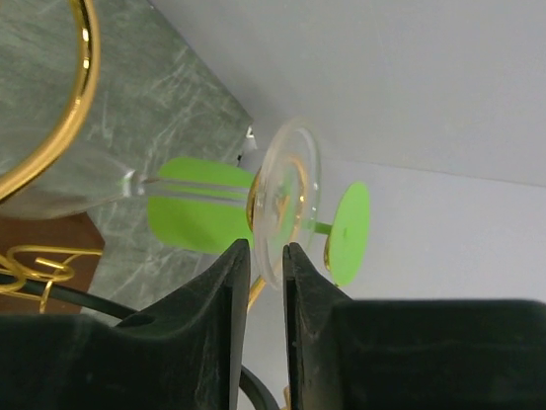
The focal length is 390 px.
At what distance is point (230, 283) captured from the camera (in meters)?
0.099

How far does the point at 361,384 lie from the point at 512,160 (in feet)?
1.517

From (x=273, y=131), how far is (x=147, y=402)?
55.6 centimetres

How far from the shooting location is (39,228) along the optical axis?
0.335m

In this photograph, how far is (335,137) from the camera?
0.520 meters

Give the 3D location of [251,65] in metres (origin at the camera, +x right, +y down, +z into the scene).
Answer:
(-0.025, -0.163, 0.453)

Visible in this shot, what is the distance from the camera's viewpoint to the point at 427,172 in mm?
497

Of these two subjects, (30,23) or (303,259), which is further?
(30,23)

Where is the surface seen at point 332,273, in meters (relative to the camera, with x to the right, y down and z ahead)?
(0.040, 0.045, 0.259)

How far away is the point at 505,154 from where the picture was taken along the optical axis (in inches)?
16.18

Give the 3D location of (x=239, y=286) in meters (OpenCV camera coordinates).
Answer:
(-0.009, 0.023, 0.110)

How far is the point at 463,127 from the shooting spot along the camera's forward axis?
0.402 metres

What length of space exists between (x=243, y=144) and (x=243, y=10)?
265 millimetres

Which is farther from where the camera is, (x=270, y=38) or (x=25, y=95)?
(x=270, y=38)

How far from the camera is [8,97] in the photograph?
1.011 feet

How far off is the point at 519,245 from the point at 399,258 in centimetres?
13.2

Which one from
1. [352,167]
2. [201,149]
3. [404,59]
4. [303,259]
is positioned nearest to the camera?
[303,259]

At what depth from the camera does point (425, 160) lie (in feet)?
1.577

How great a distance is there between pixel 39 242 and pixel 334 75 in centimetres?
32.3

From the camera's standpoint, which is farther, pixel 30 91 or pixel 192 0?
pixel 192 0

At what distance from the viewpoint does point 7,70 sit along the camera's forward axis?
305 mm

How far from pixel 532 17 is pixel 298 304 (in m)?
0.294

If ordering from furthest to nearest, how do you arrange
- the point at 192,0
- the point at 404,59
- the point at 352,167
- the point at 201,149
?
the point at 352,167 > the point at 201,149 > the point at 192,0 > the point at 404,59
